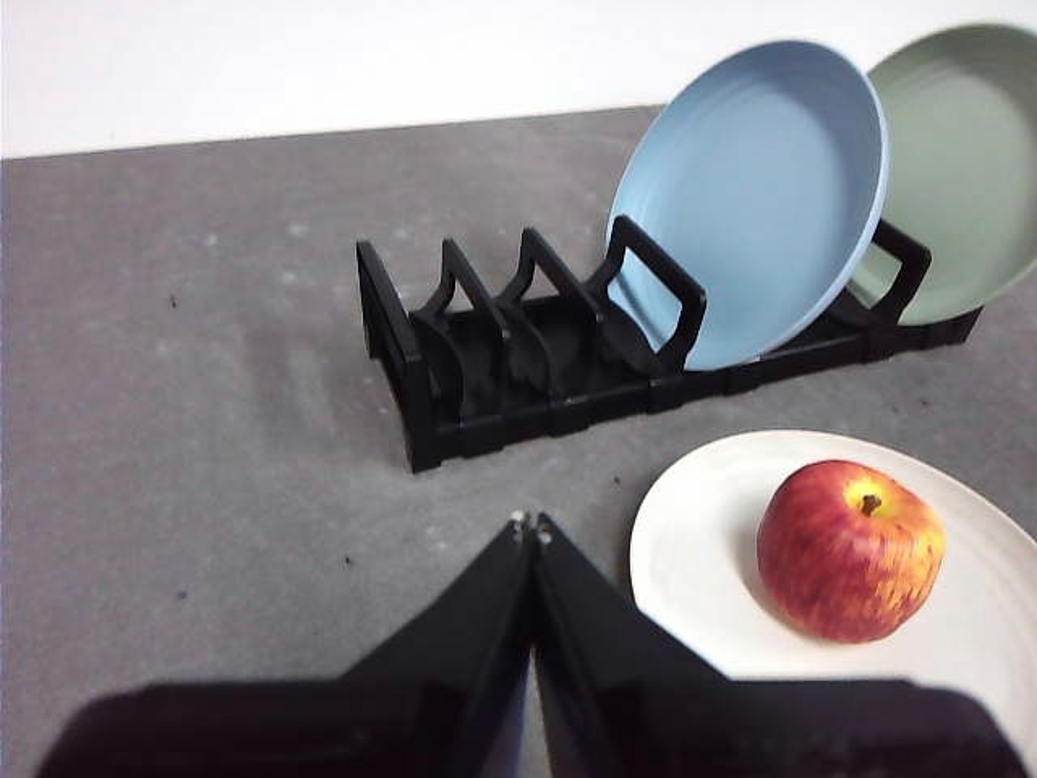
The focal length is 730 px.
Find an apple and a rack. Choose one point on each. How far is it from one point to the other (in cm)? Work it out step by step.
Apple: at (851, 547), depth ≈ 29.8 cm
Rack: at (465, 371), depth ≈ 42.5 cm
Difference in the image plane ≈ 18.2 cm
Depth difference = 42.5 - 29.8 = 12.7 cm
Distance = sqrt(difference in the image plane^2 + depth difference^2) = sqrt(18.2^2 + 12.7^2) = 22.2 cm
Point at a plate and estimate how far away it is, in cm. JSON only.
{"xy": [754, 179], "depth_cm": 45.1}
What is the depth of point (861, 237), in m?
0.36
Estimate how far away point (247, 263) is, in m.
0.54
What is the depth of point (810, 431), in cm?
40.2
